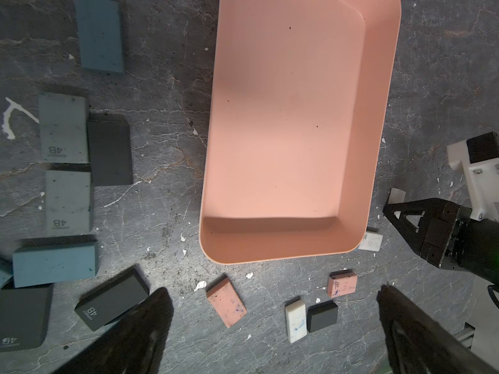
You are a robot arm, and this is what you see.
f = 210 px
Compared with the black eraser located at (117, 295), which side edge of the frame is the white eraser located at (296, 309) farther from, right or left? left
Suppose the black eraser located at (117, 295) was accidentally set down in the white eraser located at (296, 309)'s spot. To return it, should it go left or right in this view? left
